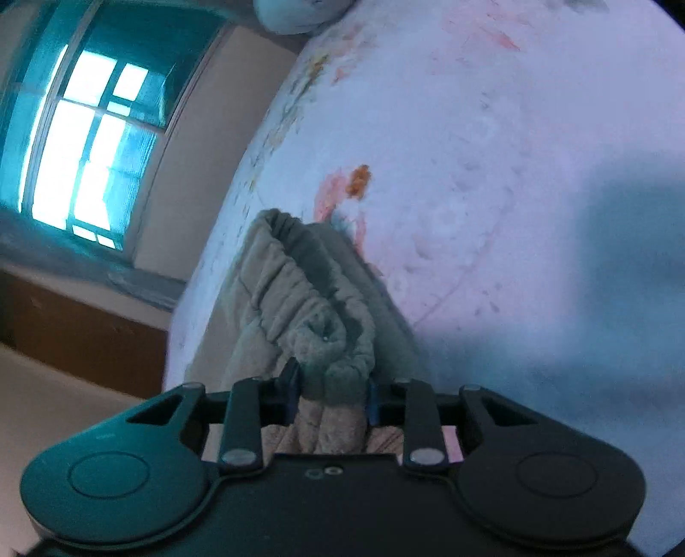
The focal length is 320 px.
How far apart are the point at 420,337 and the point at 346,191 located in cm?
14.0

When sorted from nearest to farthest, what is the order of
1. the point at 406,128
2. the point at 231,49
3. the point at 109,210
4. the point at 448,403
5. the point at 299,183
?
the point at 448,403, the point at 406,128, the point at 299,183, the point at 231,49, the point at 109,210

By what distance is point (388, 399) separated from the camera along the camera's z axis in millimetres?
94

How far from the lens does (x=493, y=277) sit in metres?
0.106

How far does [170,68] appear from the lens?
130.5 cm

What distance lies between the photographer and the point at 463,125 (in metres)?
0.138

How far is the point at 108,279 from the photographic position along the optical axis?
1.574m

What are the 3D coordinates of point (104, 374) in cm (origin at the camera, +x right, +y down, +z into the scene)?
(-188.5, 65.7, 200.7)

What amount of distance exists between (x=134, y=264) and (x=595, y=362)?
2.136m

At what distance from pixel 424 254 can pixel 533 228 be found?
0.054 meters

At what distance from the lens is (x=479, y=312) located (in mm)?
107

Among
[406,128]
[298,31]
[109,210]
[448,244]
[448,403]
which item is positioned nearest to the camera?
[448,403]

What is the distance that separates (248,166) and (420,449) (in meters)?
0.904

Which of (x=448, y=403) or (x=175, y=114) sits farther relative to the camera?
(x=175, y=114)

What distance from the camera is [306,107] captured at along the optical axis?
0.464m

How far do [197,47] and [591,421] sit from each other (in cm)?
206.3

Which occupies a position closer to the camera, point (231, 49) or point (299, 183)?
point (299, 183)

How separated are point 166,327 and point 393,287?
2.186 meters

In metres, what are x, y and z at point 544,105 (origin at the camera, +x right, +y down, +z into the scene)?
(0.088, -0.080, 0.097)

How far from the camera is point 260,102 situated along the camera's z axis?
143.3 centimetres

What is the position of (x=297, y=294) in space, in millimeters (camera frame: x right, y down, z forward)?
(-20, 0, 152)

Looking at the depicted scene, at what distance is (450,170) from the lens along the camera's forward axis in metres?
0.140

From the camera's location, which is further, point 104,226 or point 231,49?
point 104,226
